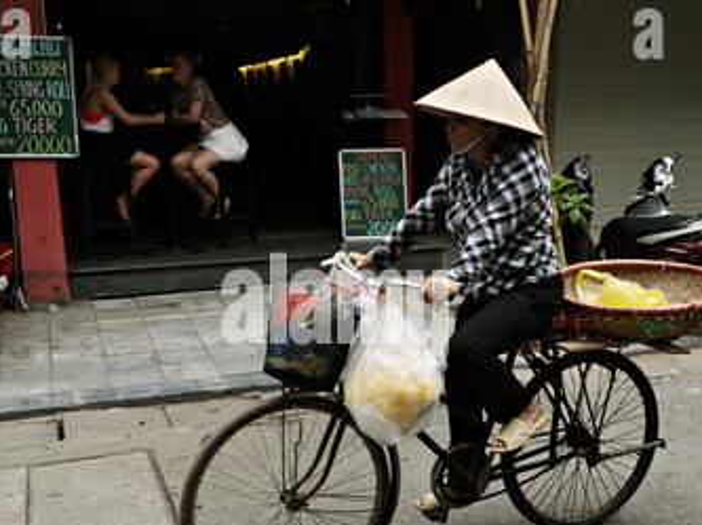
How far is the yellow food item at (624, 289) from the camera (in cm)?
369.1
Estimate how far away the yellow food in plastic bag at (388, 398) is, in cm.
306.6
